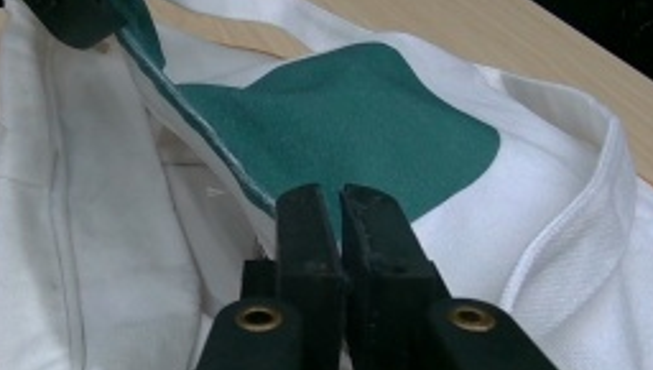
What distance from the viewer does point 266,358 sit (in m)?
0.062

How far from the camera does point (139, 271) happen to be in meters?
0.236

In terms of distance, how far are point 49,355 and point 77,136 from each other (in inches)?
4.61

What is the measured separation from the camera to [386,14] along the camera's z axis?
503 mm

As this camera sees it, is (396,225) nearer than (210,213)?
Yes

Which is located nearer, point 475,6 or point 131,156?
point 131,156

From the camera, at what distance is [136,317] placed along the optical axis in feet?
0.721

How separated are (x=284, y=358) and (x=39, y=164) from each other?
22.8 cm

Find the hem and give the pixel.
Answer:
(190, 131)

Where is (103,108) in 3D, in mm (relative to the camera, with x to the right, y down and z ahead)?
(-118, -40, 285)

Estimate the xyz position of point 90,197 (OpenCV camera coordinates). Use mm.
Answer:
(-112, 6, 255)

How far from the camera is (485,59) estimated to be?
0.480m

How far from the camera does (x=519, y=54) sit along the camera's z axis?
0.496 m

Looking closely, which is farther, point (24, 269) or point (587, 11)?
point (587, 11)

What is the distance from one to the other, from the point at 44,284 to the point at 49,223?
1.29 inches

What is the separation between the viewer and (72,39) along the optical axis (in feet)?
0.587

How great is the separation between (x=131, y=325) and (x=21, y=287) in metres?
0.047

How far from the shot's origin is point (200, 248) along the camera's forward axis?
0.275 meters
